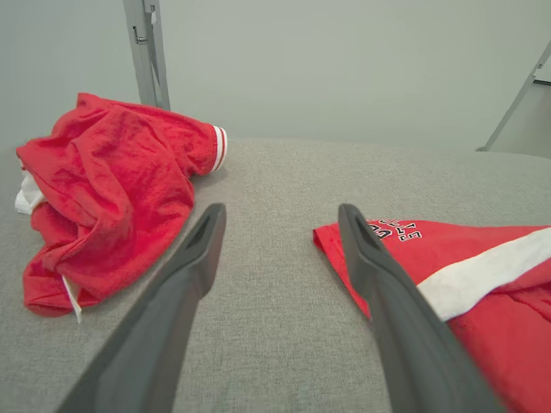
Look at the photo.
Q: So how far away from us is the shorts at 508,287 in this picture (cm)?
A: 21.0
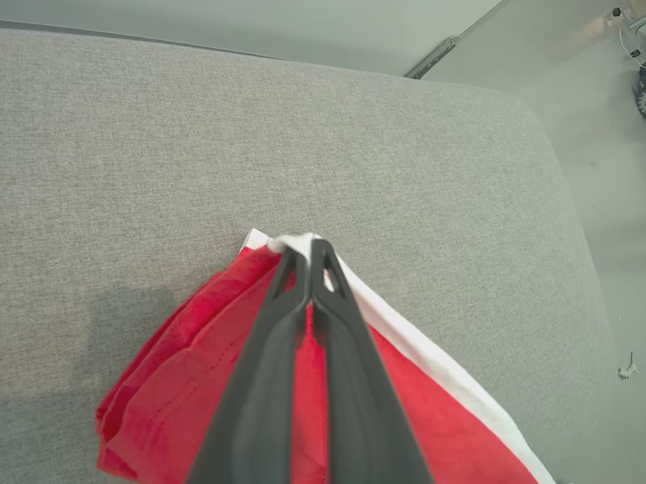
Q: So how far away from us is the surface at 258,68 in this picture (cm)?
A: 25.4
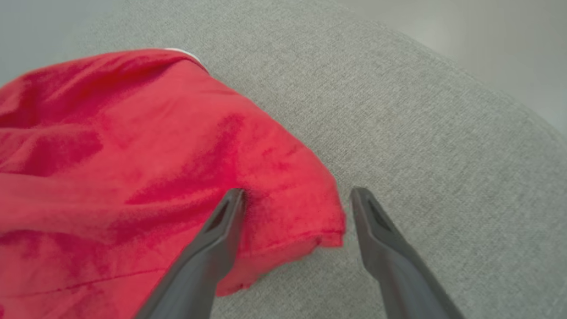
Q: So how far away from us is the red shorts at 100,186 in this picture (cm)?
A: 13.7
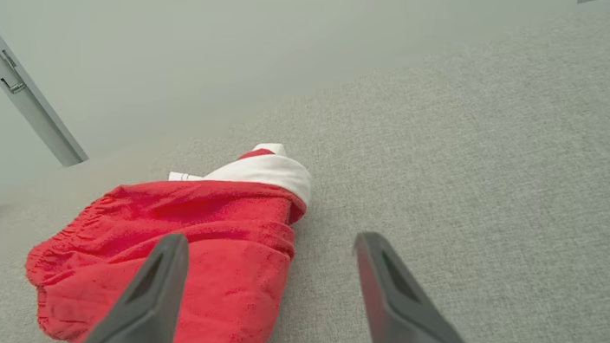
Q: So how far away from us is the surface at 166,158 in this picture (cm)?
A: 42.5
